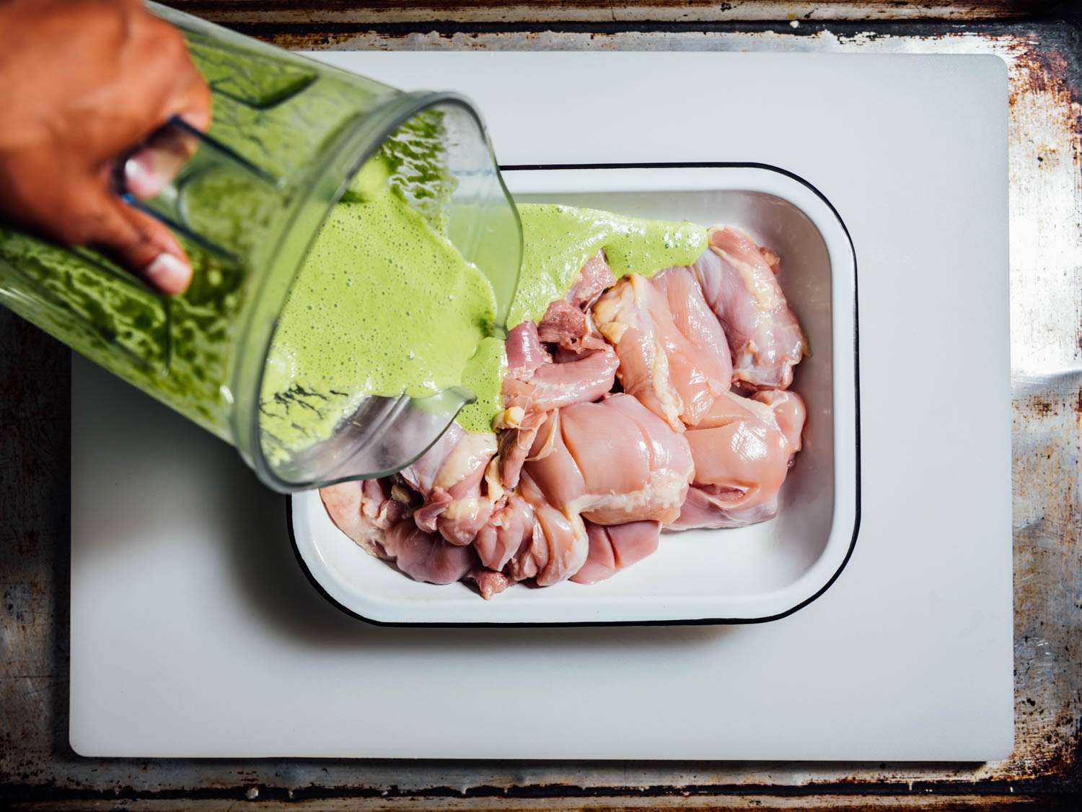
The Euclidean distance from the white plastic cutting board seen at <616, 690> to the white enamel dish seen at <687, 554> measures 7.9 centimetres.
The distance between the camera and the white plastic cutting board comes out to 56.9 centimetres.
The depth at the white enamel dish is 56.2 centimetres.
Pixel <504, 137> sits 57.1 centimetres from the camera.
Taking depth into account, pixel <391, 413> and pixel <136, 345> are 12.7 centimetres apart.
Pixel <391, 413> lies at roughly 48.1 centimetres from the camera.
Between pixel <474, 237> and pixel <136, 345>, the one that lies farther from the camera is pixel <474, 237>.
A straight line from pixel <504, 137> to pixel <474, 237> would be 10.1 centimetres long.
